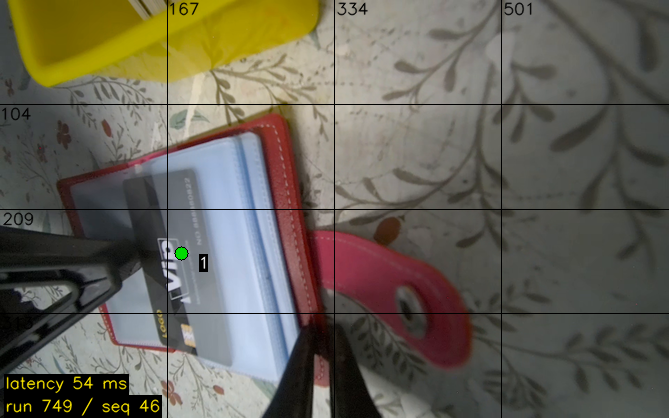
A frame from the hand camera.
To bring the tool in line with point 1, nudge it left.
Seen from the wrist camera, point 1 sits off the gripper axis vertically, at 0.026 m up.
